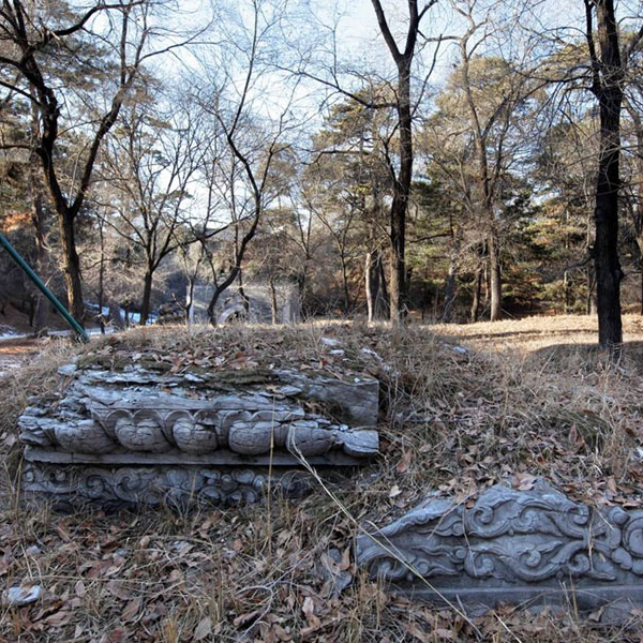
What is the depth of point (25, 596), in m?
2.441
